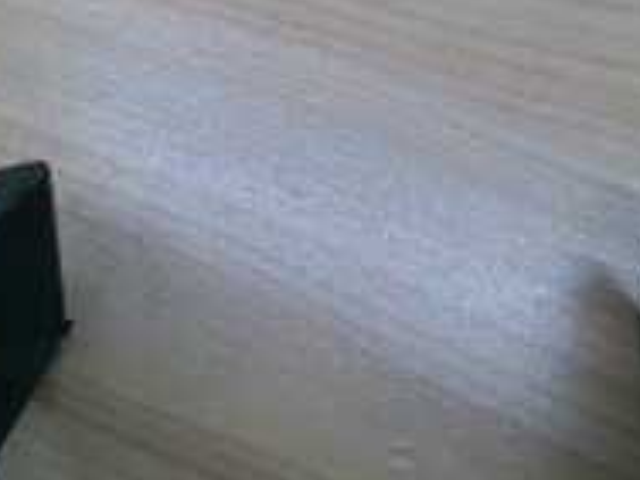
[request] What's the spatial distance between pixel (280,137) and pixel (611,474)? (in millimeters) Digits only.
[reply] 64
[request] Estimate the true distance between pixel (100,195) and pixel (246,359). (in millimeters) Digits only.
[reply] 33
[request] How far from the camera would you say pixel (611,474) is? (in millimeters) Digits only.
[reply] 95
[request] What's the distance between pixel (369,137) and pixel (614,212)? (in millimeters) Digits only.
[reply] 37
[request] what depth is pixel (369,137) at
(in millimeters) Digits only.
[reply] 113
